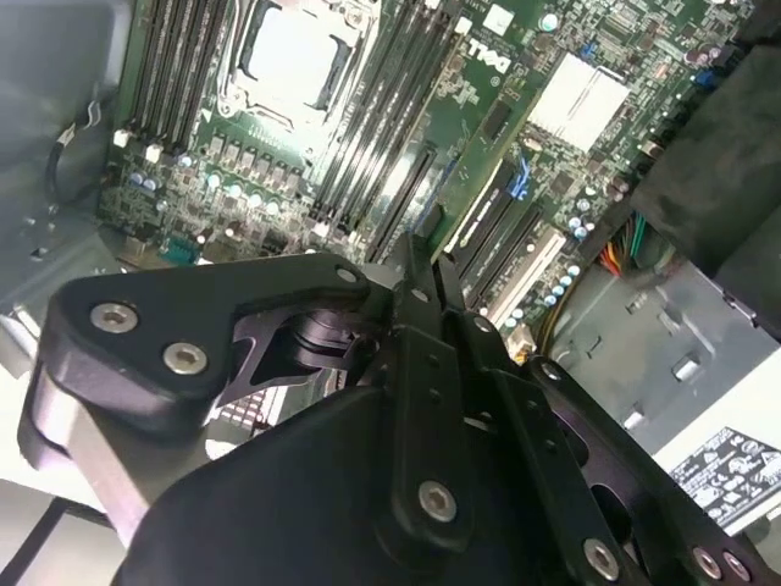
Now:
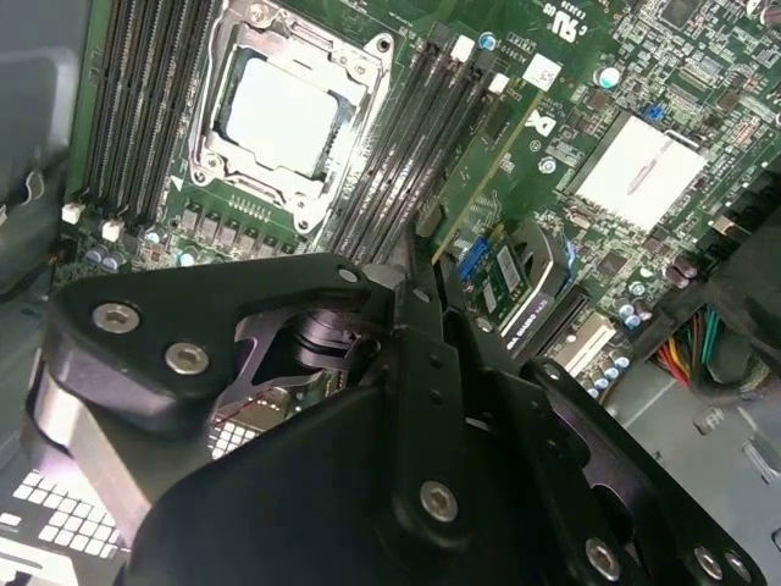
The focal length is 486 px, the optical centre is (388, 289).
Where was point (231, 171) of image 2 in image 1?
[251, 103]
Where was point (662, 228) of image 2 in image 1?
[600, 151]
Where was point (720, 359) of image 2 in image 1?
[645, 252]
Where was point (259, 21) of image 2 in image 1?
out of view
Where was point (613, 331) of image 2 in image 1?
[563, 239]
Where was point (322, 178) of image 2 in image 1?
[325, 109]
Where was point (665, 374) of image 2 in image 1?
[606, 273]
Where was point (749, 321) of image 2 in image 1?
[660, 212]
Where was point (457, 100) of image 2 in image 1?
[431, 43]
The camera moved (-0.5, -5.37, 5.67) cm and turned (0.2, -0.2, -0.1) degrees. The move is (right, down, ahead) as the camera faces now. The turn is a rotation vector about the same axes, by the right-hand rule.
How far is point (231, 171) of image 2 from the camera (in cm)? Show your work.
Match in image 1: (251, 103)
Lens distortion: small
Corrected for the turn = (251, 103) rotated by (-0.2, 0.2, 0.1) degrees = (253, 105)
Disparity in y = 105 − 171 = -66 px
Pixels from centre = 105 − 289 = -184 px
Depth = (focal length × move down − pixels from centre × move ahead) ÷ disparity = (486 × (-5.37) − (-184) × 5.67) ÷ (-66) = (-2609.82 − (-1043.28)) ÷ (-66) = -1566.54 ÷ (-66) = 23.7 cm
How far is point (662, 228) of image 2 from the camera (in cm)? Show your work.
Match in image 1: (600, 151)
Lens distortion: small
Corrected for the turn = (600, 151) rotated by (-0.2, 0.2, 0.1) degrees = (602, 153)
Disparity in y = 153 − 228 = -75 px
Pixels from centre = 153 − 289 = -136 px
Depth = (focal length × move down − pixels from centre × move ahead) ÷ disparity = (486 × (-5.37) − (-136) × 5.67) ÷ (-75) = (-2609.82 − (-771.12)) ÷ (-75) = -1838.7 ÷ (-75) = 24.5 cm
